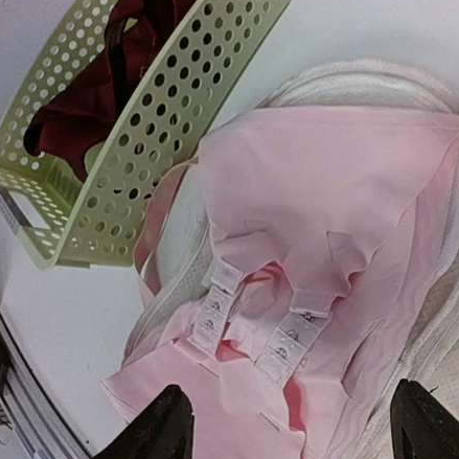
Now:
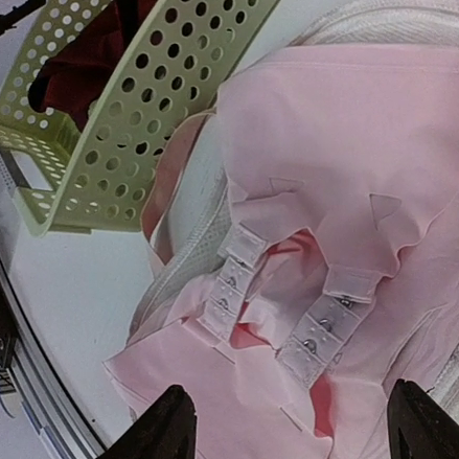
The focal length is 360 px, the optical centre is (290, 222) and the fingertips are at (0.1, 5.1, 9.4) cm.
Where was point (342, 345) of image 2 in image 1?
[306, 351]
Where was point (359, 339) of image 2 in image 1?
[320, 345]
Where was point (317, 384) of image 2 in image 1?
[288, 384]
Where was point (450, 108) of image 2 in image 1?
[388, 159]
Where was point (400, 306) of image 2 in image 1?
[352, 319]
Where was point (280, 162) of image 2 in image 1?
[253, 206]
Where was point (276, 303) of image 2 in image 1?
[253, 321]
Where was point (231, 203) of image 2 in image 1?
[213, 241]
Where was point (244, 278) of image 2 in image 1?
[226, 302]
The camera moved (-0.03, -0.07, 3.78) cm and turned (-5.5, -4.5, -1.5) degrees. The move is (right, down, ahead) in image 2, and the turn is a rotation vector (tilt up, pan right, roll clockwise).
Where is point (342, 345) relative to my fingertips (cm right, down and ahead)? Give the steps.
Match in image 1: (306, 351)
Lens distortion: small
Corrected for the turn = (306, 351) rotated by (5.5, 4.5, 1.5) degrees = (331, 315)
Shift in y = 315 − 345 = -30 px
Pixels from centre = 315 − 222 = 93 px
Depth = (focal length × move down − pixels from centre × move ahead) ÷ shift = (360 × (-0.07) − 93 × 3.78) ÷ (-30) = (-25.2 − 351.54) ÷ (-30) = -376.74 ÷ (-30) = 12.6 cm
Right of the camera ≈ 1.9 cm
Down from the camera ≈ 4.5 cm
Offset = (right, down, depth) − fingertips = (1.9, 4.5, 12.6) − (0.1, 5.1, 9.4) = (1.8, -0.6, 3.2) cm
Between the fingers? no
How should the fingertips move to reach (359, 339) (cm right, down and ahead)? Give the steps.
Match in image 1: (320, 345)
Lens distortion: small
Corrected for the turn = (320, 345) rotated by (5.5, 4.5, 1.5) degrees = (345, 310)
Shift in y = 310 − 339 = -29 px
Pixels from centre = 310 − 222 = 88 px
Depth = (focal length × move down − pixels from centre × move ahead) ÷ shift = (360 × (-0.07) − 88 × 3.78) ÷ (-29) = (-25.2 − 332.64) ÷ (-29) = -357.84 ÷ (-29) = 12.3 cm
Right of the camera ≈ 2.5 cm
Down from the camera ≈ 4.2 cm
Offset = (right, down, depth) − fingertips = (2.5, 4.2, 12.3) − (0.1, 5.1, 9.4) = (2.4, -0.9, 2.9) cm
Between the fingers? no
